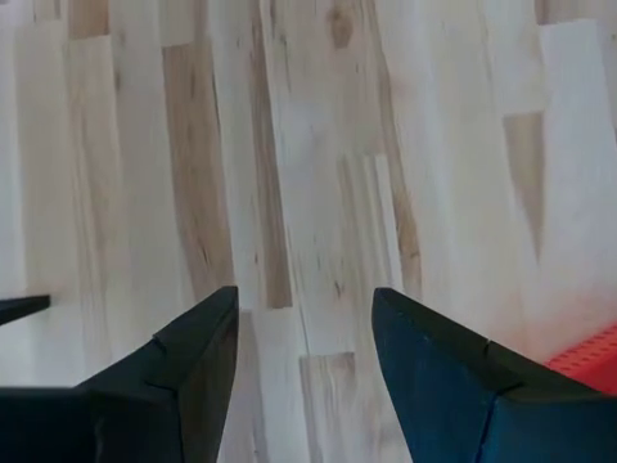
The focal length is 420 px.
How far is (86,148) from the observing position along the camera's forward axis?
344mm

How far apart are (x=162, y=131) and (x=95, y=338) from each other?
18.3cm

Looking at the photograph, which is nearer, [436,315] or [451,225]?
[436,315]

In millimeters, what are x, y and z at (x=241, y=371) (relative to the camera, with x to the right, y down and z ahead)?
(-55, 114, 334)

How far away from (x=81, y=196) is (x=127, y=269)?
0.08m

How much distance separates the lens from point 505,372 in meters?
0.07

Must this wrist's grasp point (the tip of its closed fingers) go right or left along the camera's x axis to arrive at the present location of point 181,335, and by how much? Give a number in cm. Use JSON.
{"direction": "left", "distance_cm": 2.5}

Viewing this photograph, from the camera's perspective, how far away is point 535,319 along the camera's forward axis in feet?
1.11

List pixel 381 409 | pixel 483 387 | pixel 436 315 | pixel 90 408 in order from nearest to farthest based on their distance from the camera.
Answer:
pixel 90 408 < pixel 483 387 < pixel 436 315 < pixel 381 409

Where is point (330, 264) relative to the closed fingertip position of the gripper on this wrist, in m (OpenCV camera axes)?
(0.016, 0.007, 0.230)

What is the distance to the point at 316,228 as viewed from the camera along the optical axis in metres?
0.34

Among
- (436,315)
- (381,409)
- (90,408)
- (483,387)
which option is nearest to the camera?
(90,408)

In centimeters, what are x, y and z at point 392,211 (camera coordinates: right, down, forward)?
(6.7, -1.6, 34.3)

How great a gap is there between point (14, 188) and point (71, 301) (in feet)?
0.37

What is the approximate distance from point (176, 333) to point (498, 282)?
1.043 ft

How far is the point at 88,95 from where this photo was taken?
34.8 centimetres

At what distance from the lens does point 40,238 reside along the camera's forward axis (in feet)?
1.11

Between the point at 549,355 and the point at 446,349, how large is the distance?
0.32 m

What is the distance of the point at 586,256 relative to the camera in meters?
0.34

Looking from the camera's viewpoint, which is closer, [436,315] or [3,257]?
[436,315]

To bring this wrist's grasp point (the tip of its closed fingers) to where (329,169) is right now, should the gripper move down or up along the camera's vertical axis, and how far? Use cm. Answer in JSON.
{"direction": "up", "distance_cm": 7.1}

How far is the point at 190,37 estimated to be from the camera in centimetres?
35.2

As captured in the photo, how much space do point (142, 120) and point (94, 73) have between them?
0.202 ft

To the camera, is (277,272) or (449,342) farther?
(277,272)

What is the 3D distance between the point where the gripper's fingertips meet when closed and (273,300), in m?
0.23

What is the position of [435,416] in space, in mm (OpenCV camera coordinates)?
(23, 34, 77)

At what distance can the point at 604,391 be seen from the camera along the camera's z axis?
32.6 centimetres
